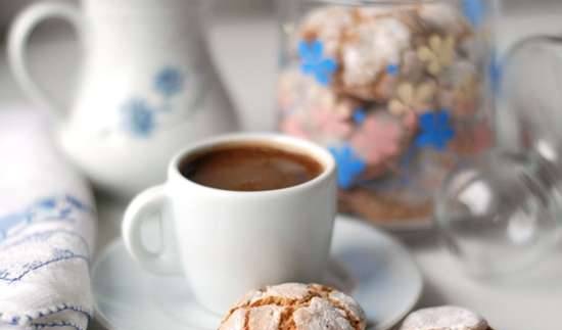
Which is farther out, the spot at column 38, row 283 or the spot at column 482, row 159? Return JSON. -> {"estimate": "spot at column 482, row 159"}
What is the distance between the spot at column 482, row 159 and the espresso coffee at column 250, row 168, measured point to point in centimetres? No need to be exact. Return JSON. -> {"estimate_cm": 10}
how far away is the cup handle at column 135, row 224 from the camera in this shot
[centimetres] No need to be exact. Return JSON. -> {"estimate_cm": 45}
